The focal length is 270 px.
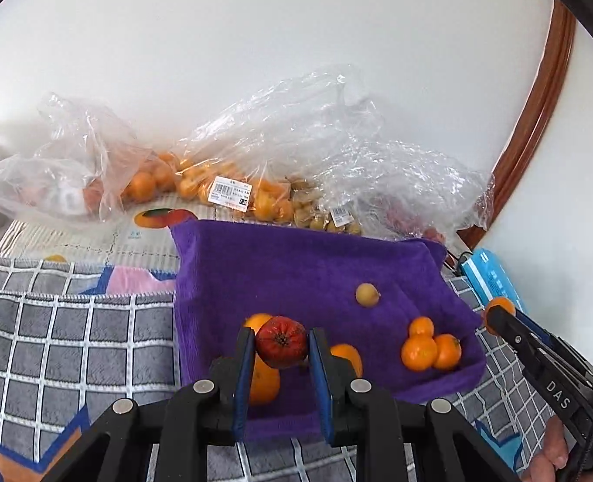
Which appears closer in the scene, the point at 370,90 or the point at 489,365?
the point at 489,365

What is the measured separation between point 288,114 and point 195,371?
31.7 centimetres

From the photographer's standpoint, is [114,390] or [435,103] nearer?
[114,390]

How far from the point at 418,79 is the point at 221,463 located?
1.910 feet

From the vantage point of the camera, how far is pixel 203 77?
0.323 m

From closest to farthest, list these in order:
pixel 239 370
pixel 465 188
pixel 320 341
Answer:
pixel 239 370 → pixel 320 341 → pixel 465 188

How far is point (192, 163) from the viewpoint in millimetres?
336

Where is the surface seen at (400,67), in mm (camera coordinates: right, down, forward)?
(182, -303, 367)

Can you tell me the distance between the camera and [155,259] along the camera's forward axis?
0.833 ft

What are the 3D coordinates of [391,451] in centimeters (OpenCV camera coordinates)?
(2.4, 4.9, 4.7)

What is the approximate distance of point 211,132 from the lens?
32.5 centimetres

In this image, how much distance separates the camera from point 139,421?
0.185ft

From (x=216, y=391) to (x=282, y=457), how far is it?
0.460 ft

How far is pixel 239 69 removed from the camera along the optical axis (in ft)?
1.077

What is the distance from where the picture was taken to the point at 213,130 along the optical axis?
32.3cm

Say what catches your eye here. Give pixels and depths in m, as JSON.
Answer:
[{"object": "purple towel tray", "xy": [277, 265], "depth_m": 0.296}, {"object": "small red fruit", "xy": [282, 342], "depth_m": 0.109}]

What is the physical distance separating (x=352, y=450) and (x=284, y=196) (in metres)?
0.316

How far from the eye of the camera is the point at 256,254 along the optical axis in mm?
287
